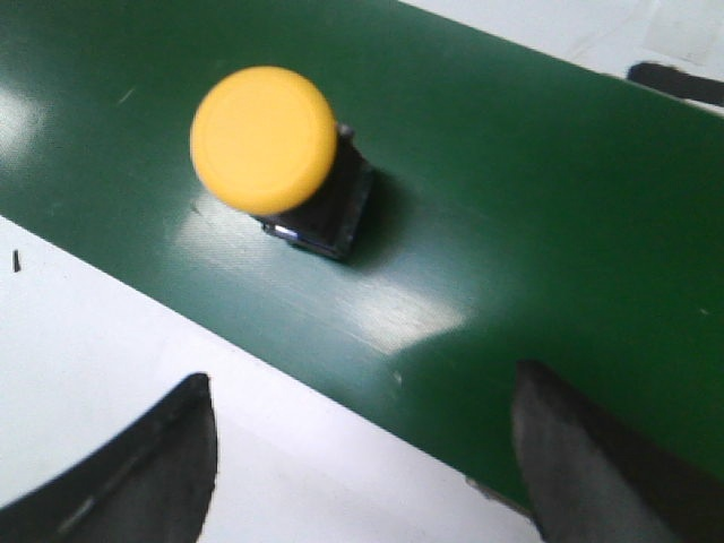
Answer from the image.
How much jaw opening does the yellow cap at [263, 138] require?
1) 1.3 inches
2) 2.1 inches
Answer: 1)
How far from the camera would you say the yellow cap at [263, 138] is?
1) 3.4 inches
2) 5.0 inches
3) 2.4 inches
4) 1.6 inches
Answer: 2)
